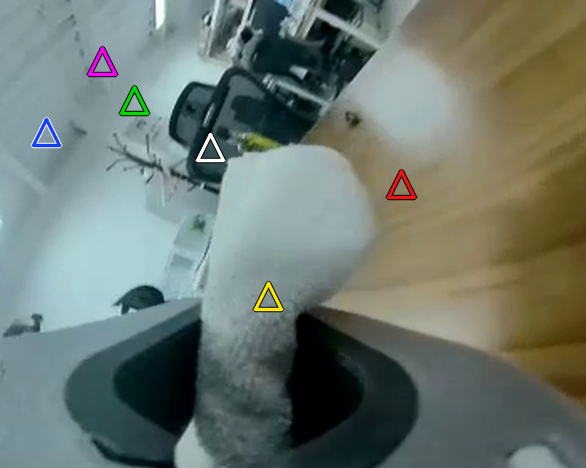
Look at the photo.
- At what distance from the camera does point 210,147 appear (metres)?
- Somewhere near 0.9 m.
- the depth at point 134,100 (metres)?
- Its depth is about 2.5 m.
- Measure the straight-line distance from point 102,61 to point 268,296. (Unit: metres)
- approx 3.5 m
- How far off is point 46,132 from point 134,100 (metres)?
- Looks like 1.2 m.
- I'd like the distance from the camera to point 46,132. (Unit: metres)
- Point 46,132 sits about 1.8 m away.
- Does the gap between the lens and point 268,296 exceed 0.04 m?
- Yes.
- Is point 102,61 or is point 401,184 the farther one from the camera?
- Point 102,61 is further away.
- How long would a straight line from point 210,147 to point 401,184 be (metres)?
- The distance is about 0.9 m.
